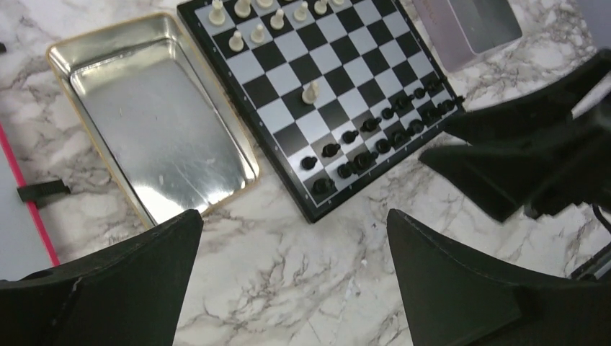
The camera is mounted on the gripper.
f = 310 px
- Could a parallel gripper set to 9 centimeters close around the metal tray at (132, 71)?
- No
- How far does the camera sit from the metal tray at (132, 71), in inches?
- 13 inches
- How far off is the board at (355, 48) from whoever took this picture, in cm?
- 40 centimeters
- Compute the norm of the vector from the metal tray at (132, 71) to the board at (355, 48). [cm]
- 26 centimeters
